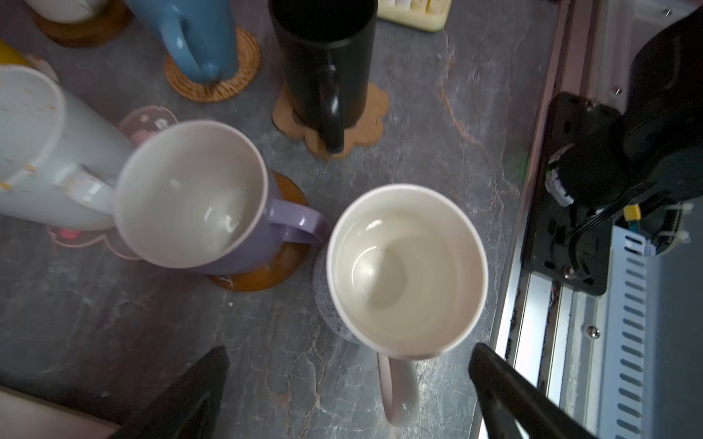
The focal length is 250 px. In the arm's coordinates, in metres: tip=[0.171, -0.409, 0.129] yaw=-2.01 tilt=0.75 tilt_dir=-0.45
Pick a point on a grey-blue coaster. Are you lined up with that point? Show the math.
Grey-blue coaster: at (323, 304)
Spot straight below the gripper: (345, 324)
Offset right in the image ~ -0.020 m
Offset up in the image ~ 0.016 m
Image right, in the arm's axes = (cos(yaw), sin(yaw)) = (cos(-2.01), sin(-2.01)) = (-0.425, -0.905)
Image up, in the arm's axes = (-sin(yaw), cos(yaw)) = (0.905, -0.425)
Move = offset right * image right + offset up * image up = -0.020 * (-0.425, -0.905) + 0.016 * (0.905, -0.425) = (0.023, 0.011) m
New position = tip + move = (0.171, -0.409) + (0.023, 0.011) = (0.194, -0.398) m
Length of the move = sqrt(0.023**2 + 0.011**2) = 0.025 m
Lined up (within 0.02 m)? 0.025 >= 0.02, so no
